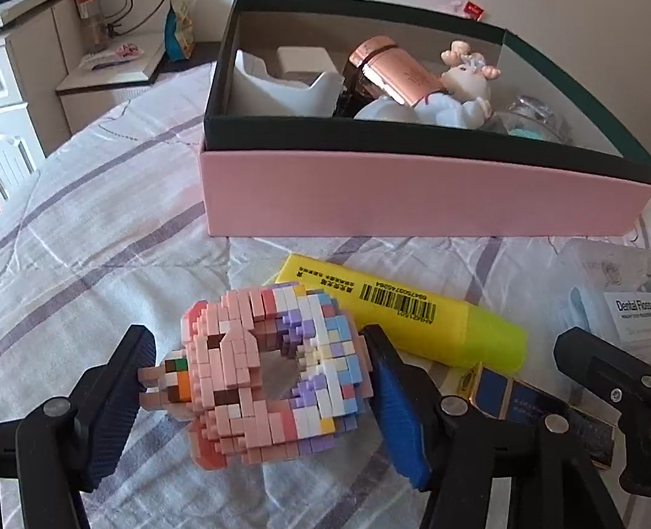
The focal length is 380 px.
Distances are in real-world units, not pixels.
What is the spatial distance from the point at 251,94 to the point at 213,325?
0.358 ft

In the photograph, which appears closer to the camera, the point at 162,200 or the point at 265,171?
the point at 265,171

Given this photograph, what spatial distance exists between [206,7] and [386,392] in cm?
134.6

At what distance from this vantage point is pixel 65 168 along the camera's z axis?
0.173 meters

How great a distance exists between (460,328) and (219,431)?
91mm

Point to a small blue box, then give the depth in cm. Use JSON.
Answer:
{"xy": [500, 391], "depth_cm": 11.9}

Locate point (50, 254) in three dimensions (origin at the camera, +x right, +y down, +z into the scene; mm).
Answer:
(-122, -2, 136)

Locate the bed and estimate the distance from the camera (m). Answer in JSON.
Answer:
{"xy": [89, 223], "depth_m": 0.151}

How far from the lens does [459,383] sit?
13.3 cm

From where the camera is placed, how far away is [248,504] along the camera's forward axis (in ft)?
0.316

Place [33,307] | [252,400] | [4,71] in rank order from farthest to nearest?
1. [4,71]
2. [33,307]
3. [252,400]

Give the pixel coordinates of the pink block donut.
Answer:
[270, 376]

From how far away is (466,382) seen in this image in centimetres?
12.8

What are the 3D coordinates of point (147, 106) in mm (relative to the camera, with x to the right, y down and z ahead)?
(-119, -108, 221)

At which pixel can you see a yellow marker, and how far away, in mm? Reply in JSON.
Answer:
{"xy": [408, 315], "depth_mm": 135}

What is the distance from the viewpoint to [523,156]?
0.150m

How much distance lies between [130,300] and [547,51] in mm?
1854

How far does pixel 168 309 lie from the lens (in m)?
0.133

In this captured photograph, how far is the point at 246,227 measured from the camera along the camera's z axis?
0.528 ft

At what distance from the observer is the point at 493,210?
0.173m

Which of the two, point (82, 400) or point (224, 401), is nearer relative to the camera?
point (82, 400)
